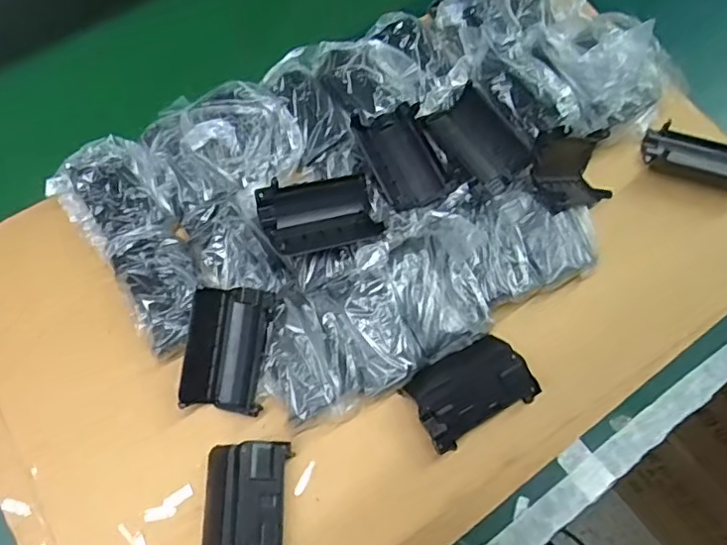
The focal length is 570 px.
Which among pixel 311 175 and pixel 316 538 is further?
pixel 311 175

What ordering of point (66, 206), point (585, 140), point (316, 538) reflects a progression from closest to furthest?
point (316, 538)
point (66, 206)
point (585, 140)

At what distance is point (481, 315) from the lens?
1.150 feet

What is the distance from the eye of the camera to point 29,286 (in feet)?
1.149

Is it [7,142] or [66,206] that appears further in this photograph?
[7,142]

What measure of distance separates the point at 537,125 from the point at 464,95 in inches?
2.08

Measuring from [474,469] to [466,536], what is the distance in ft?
0.120

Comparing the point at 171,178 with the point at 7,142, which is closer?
the point at 171,178

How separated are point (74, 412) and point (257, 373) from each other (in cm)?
10.9

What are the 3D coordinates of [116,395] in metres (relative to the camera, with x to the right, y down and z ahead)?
(-0.146, 0.073, 0.328)

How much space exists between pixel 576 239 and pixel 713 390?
126 mm

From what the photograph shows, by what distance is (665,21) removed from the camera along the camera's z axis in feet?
2.332

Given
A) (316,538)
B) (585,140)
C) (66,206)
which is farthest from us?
(585,140)

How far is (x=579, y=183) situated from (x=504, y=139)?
65 mm

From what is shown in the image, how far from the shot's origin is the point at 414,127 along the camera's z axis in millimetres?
384

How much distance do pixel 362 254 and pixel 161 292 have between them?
0.124 m

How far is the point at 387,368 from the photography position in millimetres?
334

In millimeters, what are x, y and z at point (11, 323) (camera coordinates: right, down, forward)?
(-219, 32, 340)

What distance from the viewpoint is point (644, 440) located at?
362 mm

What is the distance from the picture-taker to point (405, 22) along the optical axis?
426mm

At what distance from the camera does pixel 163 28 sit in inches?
18.11

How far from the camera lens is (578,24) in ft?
1.394

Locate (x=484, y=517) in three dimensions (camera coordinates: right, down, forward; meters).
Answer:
(0.068, 0.139, 0.331)
